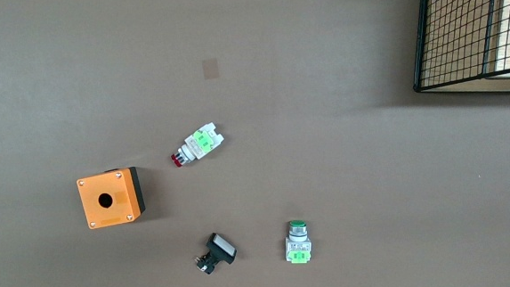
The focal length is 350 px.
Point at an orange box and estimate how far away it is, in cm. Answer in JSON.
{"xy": [111, 194], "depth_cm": 49.9}
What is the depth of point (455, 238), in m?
0.562
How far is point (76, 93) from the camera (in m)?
0.542
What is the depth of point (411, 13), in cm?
50.8
